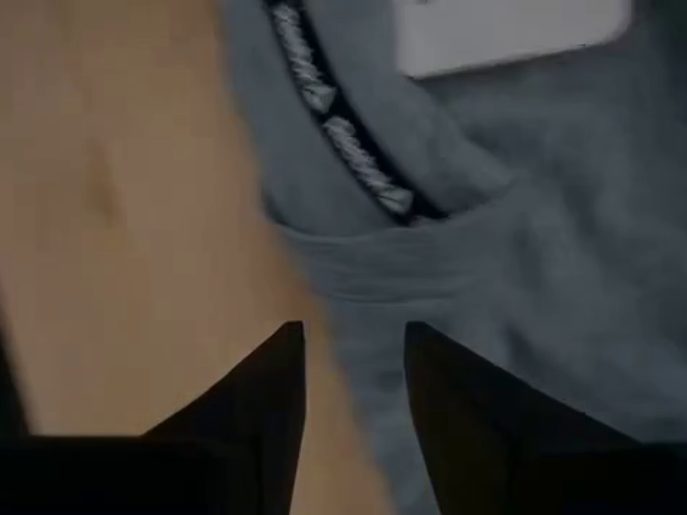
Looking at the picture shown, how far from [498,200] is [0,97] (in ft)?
0.516

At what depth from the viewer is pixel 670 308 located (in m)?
0.119

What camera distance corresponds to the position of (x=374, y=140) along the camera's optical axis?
12.3 cm

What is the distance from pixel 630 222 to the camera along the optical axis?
0.118 m

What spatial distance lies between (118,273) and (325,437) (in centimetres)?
8.2

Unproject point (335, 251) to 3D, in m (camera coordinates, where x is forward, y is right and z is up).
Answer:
(0.127, -0.002, 0.002)

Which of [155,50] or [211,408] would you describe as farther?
[155,50]

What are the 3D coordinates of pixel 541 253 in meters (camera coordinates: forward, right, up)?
(0.122, 0.050, 0.001)

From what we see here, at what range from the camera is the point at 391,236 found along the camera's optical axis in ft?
0.404

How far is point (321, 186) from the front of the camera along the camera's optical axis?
0.127 meters

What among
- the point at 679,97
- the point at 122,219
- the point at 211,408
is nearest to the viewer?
the point at 211,408

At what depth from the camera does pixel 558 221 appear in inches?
4.73

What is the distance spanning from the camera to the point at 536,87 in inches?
4.61

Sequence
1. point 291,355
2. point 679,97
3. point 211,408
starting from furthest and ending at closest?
point 679,97 > point 291,355 > point 211,408

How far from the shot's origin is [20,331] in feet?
0.496

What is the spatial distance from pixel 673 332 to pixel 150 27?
0.535 feet

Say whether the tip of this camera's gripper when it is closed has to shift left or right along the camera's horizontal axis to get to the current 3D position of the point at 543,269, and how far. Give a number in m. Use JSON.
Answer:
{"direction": "right", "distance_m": 0.047}

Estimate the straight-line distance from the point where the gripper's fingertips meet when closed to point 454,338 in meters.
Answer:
0.032

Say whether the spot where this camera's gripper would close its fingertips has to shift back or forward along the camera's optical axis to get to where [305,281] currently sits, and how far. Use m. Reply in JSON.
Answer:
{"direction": "forward", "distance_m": 0.023}

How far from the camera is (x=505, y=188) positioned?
0.120 meters

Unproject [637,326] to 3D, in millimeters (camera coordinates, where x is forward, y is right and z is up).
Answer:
(121, 74, -17)

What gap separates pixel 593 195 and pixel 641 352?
42 mm

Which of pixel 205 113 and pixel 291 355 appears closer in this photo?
pixel 291 355

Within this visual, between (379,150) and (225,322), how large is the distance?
0.068 m

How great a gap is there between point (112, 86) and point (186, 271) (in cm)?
6.0

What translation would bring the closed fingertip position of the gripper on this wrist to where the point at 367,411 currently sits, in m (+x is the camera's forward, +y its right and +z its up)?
(0.026, 0.003, -0.026)

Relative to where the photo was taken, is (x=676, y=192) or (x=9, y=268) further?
(x=9, y=268)
